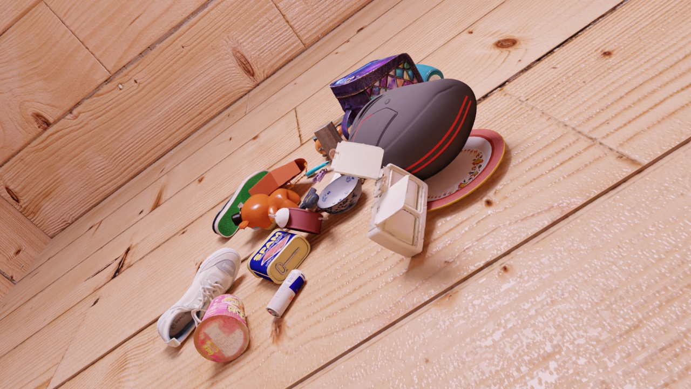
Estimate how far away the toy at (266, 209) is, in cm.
124.1
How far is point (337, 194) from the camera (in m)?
1.066
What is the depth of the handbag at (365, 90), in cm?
115.4
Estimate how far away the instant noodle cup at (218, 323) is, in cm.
93.6
